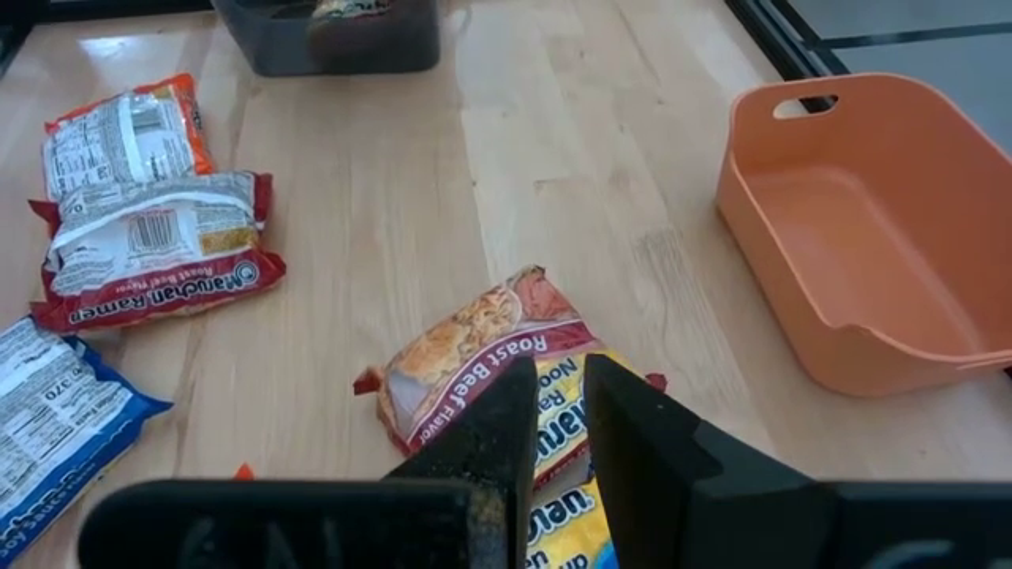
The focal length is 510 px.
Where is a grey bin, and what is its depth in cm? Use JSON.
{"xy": [293, 45], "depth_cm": 43.7}
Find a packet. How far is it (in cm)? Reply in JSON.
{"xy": [75, 413], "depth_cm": 26.4}
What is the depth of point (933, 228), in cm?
33.4
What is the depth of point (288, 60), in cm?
45.0
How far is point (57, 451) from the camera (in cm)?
25.5
